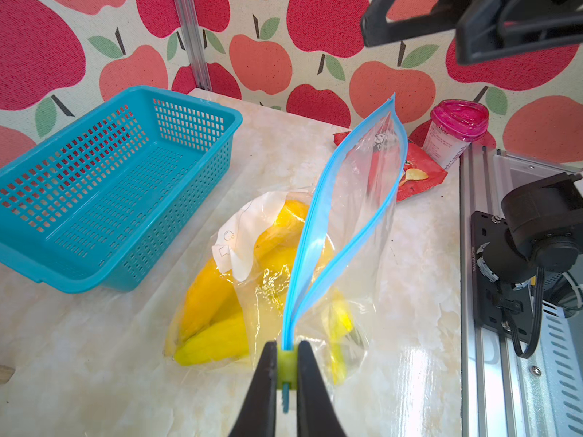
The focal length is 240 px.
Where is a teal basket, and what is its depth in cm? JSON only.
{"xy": [81, 213], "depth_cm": 43.5}
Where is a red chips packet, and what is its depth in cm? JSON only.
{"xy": [419, 160], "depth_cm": 48.8}
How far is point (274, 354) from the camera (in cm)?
8.5
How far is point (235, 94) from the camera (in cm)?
75.6
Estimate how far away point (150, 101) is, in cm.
49.9
